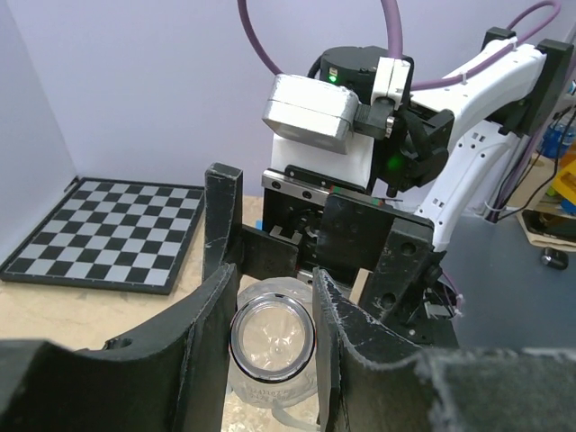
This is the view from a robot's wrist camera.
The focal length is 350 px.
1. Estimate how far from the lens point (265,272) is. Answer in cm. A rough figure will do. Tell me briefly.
Relative to the camera, point (265,272) sits at a depth of 26 cm.
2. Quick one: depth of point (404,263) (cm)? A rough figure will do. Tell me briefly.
Seen from the camera, point (404,263) lies at a depth of 19 cm.
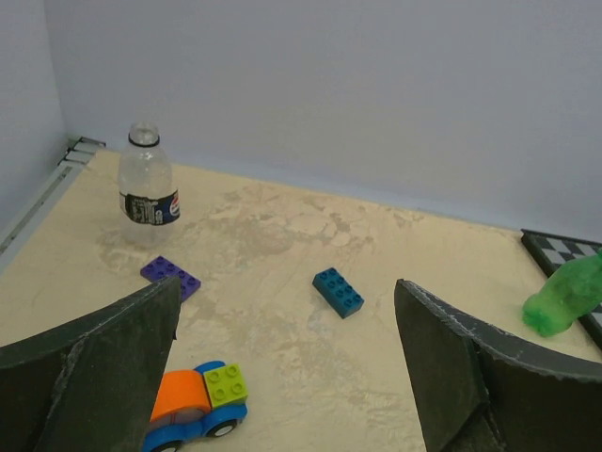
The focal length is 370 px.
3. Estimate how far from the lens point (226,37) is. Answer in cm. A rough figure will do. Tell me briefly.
Relative to the camera, point (226,37) sits at a depth of 52 cm.
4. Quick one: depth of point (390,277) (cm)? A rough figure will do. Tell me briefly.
Seen from the camera, point (390,277) lies at a depth of 53 cm.
